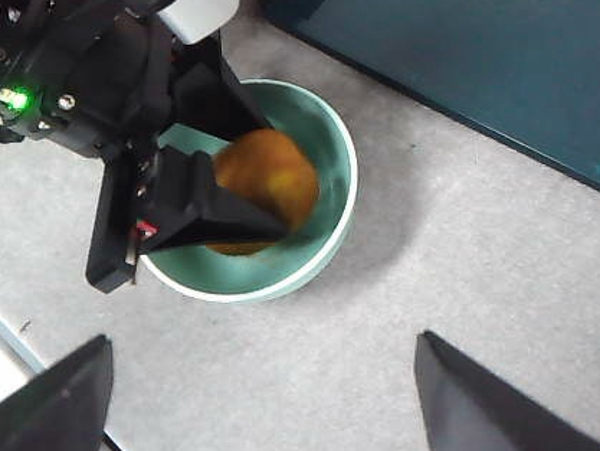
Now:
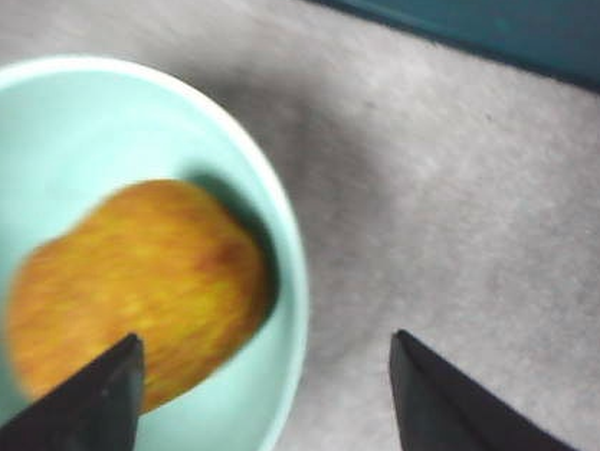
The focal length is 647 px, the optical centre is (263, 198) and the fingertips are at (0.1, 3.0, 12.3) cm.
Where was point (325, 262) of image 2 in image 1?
[370, 220]
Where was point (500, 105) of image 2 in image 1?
[482, 157]
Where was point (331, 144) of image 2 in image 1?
[387, 161]
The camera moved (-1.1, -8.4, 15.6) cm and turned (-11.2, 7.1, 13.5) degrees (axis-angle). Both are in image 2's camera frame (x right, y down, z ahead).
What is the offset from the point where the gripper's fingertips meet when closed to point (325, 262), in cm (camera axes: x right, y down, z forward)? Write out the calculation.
Match in image 1: (370, 220)
Lens distortion: small
Corrected for the turn = (370, 220) rotated by (11.2, -7.1, -13.5) degrees = (278, 78)
Parallax in y = 78 - 262 = -184 px
Pixels from centre = 78 - 198 = -120 px
Depth = (focal length · move down - pixels from centre · move ahead) / parallax = (647 · (-8.4) - (-120) · 15.6) / (-184) = (-5434.8 - (-1872)) / (-184) = -3562.8 / (-184) = 19.4 cm
Right of the camera = (x - centre x) · depth / focal length = (325 - 263) · 19.4 / 647 = 1.9 cm
Down from the camera = (y - centre y) · depth / focal length = (262 - 198) · 19.4 / 647 = 1.9 cm
Offset = (right, down, depth) - fingertips = (1.9, 1.9, 19.4) - (0.1, 3.0, 12.3) = (1.8, -1.1, 7.1) cm
Would the fingertips close on that exact spot? no
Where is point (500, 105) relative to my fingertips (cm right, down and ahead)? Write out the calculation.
Match in image 1: (482, 157)
Lens distortion: small
Corrected for the turn = (482, 157) rotated by (11.2, -7.1, -13.5) degrees = (373, -11)
Parallax in x = 373 - 500 = -127 px
Pixels from centre = 373 - 263 = 110 px
Depth = (focal length · move right - pixels from centre · move ahead) / parallax = (647 · (-1.1) - 110 · 15.6) / (-127) = (-711.7 - 1716) / (-127) = -2427.7 / (-127) = 19.1 cm
Right of the camera = (x - centre x) · depth / focal length = (500 - 263) · 19.1 / 647 = 7.0 cm
Down from the camera = (y - centre y) · depth / focal length = (105 - 198) · 19.1 / 647 = -2.7 cm
Offset = (right, down, depth) - fingertips = (7.0, -2.7, 19.1) - (0.1, 3.0, 12.3) = (6.9, -5.7, 6.8) cm
Would the fingertips close on that exact spot? no
